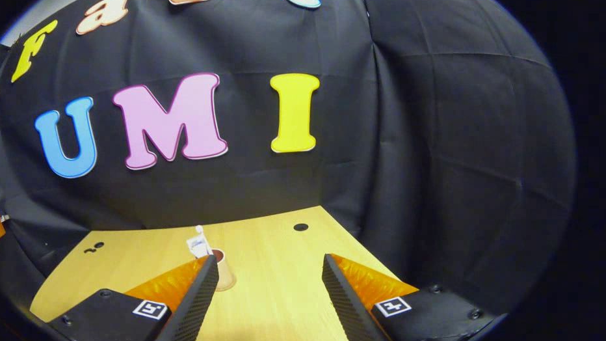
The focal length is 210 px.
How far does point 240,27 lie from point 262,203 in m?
0.749

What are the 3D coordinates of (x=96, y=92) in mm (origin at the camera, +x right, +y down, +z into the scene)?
(-677, -306, 390)

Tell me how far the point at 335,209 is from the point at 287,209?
0.216 meters

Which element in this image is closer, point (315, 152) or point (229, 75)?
point (229, 75)

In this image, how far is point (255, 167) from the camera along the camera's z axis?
724 mm

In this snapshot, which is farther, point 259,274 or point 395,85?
point 395,85

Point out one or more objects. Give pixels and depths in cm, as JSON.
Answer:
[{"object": "tabletop", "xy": [272, 319], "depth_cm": 34.6}]

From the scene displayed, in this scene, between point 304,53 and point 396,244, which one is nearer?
point 304,53

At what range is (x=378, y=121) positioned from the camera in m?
0.809

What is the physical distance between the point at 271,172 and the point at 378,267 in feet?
1.683

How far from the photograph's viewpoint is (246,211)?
0.785 meters

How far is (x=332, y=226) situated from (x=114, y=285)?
0.790m

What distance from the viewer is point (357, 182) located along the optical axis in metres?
0.869

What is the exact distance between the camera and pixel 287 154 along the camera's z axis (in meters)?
0.748

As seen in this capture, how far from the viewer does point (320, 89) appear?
70.8 centimetres

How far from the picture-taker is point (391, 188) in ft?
2.434

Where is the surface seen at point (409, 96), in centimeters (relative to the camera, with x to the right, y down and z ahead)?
(40.0, -29.3, 64.5)

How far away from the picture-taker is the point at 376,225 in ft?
2.619
